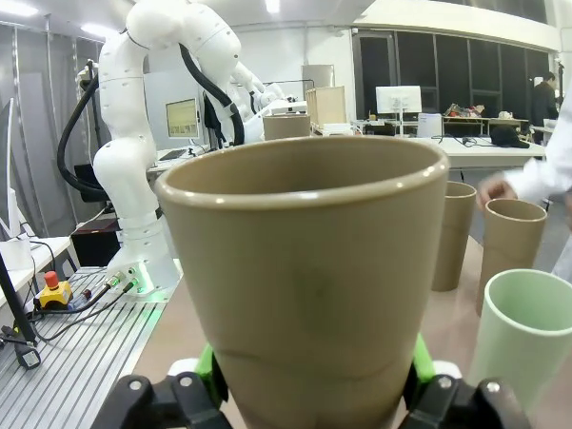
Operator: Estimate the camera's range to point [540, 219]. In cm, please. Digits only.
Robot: 33.0
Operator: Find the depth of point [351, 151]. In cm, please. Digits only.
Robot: 11.2
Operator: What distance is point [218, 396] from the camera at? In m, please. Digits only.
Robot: 0.097
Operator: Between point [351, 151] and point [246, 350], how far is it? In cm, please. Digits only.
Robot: 7.2
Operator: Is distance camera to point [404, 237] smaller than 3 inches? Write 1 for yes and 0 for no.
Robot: 1
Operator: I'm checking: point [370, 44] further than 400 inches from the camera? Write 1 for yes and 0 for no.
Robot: 0
